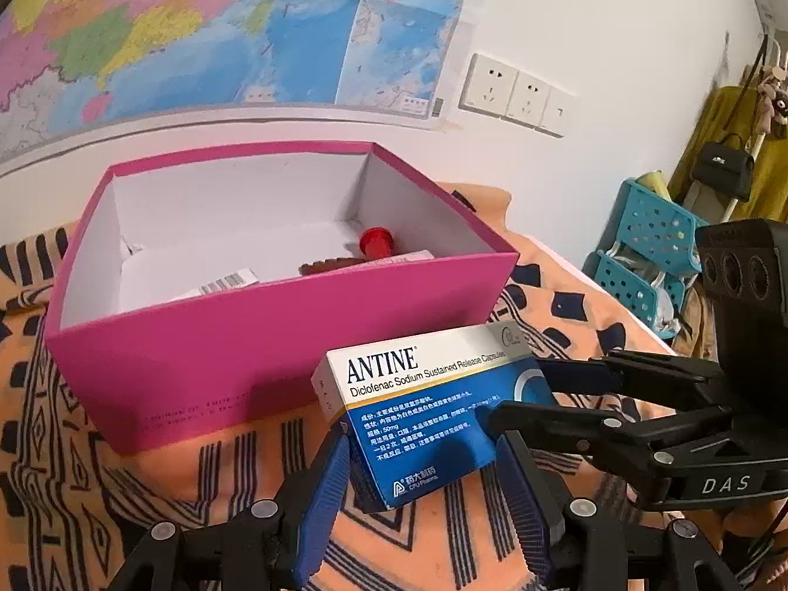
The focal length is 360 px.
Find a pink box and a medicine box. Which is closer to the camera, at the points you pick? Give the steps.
Pink box: pixel (282, 345), depth: about 18.1 cm
Medicine box: pixel (422, 409), depth: about 13.2 cm
Comparison: 13.2 < 18.1
Closer to the camera: medicine box
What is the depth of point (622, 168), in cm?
69.9
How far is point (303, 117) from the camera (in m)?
0.33
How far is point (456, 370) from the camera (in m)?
0.15
